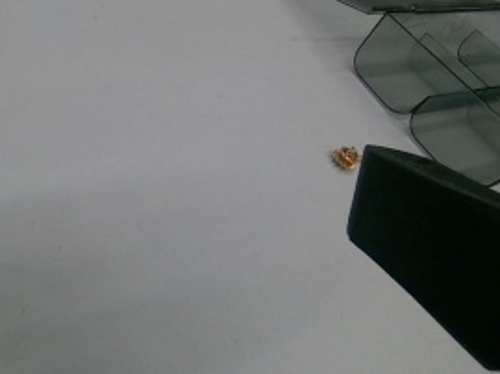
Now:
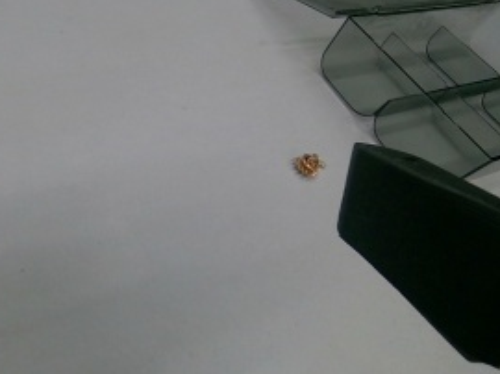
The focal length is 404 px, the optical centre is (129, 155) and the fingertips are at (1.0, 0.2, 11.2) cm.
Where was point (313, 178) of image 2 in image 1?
[351, 171]
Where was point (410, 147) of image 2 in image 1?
[446, 146]
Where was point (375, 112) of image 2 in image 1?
[411, 109]
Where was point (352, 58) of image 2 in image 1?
[385, 58]
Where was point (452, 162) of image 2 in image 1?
[489, 163]
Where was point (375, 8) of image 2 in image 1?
[411, 6]
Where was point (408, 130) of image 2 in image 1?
[444, 130]
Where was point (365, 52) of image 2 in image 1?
[398, 53]
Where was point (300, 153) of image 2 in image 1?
[337, 146]
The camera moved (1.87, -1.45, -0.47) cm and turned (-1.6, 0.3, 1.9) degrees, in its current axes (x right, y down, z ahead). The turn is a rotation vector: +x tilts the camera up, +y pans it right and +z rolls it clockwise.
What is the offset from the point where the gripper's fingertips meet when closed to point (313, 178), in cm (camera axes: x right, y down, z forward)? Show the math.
In image 1: (351, 171)
Lens distortion: small
Without the rotation = (351, 171) rotated by (1.6, -0.3, -1.9) degrees = (348, 152)
Parallax in x = 348 - 313 = 35 px
Pixels from centre = 348 - 129 = 219 px
Depth = (focal length * move right - pixels from centre * move ahead) / parallax = (404 * 1.87 - 219 * (-0.47)) / 35 = (755.48 - (-102.93)) / 35 = 858.41 / 35 = 24.5 cm
Right of the camera = (x - centre x) * depth / focal length = (313 - 129) * 24.5 / 404 = 11.2 cm
Down from the camera = (y - centre y) * depth / focal length = (178 - 155) * 24.5 / 404 = 1.4 cm
From the fingertips = (right, down, depth) - fingertips = (11.2, 1.4, 24.5) - (1.0, 0.2, 11.2) = (10.2, 1.2, 13.3) cm
Would the fingertips close on that exact spot? no
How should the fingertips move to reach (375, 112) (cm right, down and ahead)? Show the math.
In image 1: (411, 109)
Lens distortion: small
Without the rotation = (411, 109) rotated by (1.6, -0.3, -1.9) degrees = (407, 88)
Parallax in x = 407 - 375 = 32 px
Pixels from centre = 407 - 129 = 278 px
Depth = (focal length * move right - pixels from centre * move ahead) / parallax = (404 * 1.87 - 278 * (-0.47)) / 32 = (755.48 - (-130.66)) / 32 = 886.14 / 32 = 27.7 cm
Right of the camera = (x - centre x) * depth / focal length = (375 - 129) * 27.7 / 404 = 16.9 cm
Down from the camera = (y - centre y) * depth / focal length = (112 - 155) * 27.7 / 404 = -2.9 cm
From the fingertips = (right, down, depth) - fingertips = (16.9, -2.9, 27.7) - (1.0, 0.2, 11.2) = (15.9, -3.1, 16.5) cm
Would the fingertips close on that exact spot? no
